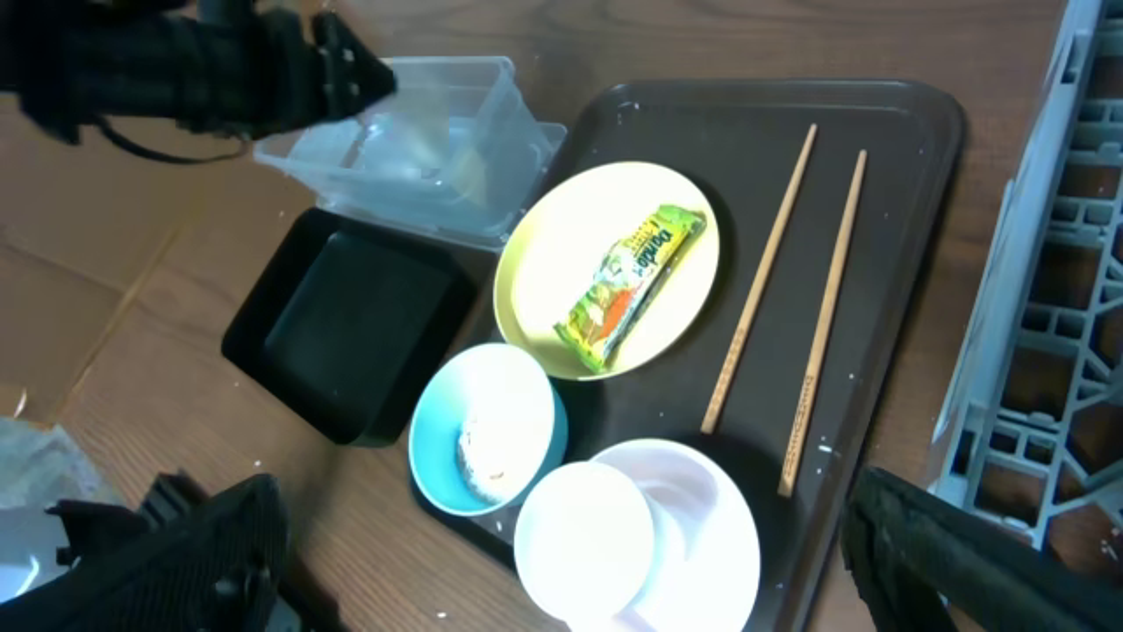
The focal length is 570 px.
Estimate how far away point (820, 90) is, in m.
0.418
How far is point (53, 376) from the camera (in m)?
0.792
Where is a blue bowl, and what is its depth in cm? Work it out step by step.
Location: (493, 380)
Edges: (423, 493), (544, 372)
Span in pixels = sqrt((544 - 423)^2 + (493 - 372)^2) = 171 px
Physical span: about 11.7 cm
Depth = focal length * physical span / span in pixels = 570 * 11.7 / 171 = 39.0 cm
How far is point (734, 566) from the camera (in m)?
0.288
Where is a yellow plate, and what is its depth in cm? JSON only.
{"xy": [602, 202], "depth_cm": 47.3}
